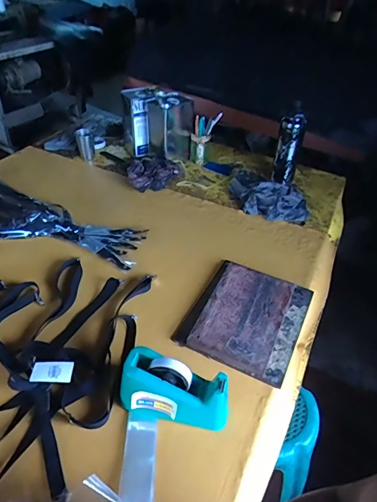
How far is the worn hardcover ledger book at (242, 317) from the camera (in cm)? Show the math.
Endpoints: (181, 321), (287, 369)
Physical size ≈ 27.9 cm
Size in pixels = sqrt((287 - 181)^2 + (369 - 321)^2) = 116 px
Focal length ≈ 370 px
Distance = focal length * physical size / size in pixels = 370 * 27.9 / 116 = 89.0 cm
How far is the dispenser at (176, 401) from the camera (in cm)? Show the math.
Endpoints: (121, 380), (228, 396)
Physical size ≈ 20.1 cm
Size in pixels = sqrt((228 - 121)^2 + (396 - 380)^2) = 108 px
Distance = focal length * physical size / size in pixels = 370 * 20.1 / 108 = 68.9 cm
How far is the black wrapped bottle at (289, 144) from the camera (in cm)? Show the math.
Endpoints: (297, 113), (284, 184)
Physical size ≈ 26.1 cm
Size in pixels = sqrt((297 - 284)^2 + (184 - 113)^2) = 72 px
Distance = focal length * physical size / size in pixels = 370 * 26.1 / 72 = 134.1 cm
